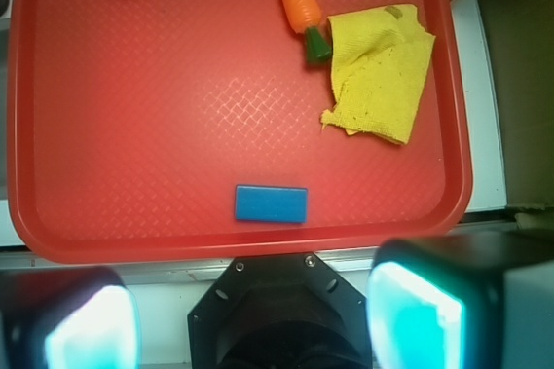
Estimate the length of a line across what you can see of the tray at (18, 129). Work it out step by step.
Physical size ~ 41.3 cm
Edges: (7, 104), (461, 84)
Apparent size = sqrt((461 - 7)**2 + (104 - 84)**2) = 454 px
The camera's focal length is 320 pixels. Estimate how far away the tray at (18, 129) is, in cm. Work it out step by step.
Distance = focal length * physical size / apparent size = 320 * 41.3 / 454 = 29.1 cm
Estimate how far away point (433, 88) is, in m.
0.292
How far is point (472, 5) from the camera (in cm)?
30.4
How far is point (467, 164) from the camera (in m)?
0.278
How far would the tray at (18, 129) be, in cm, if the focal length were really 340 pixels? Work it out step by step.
Distance = focal length * physical size / apparent size = 340 * 41.3 / 454 = 30.9 cm
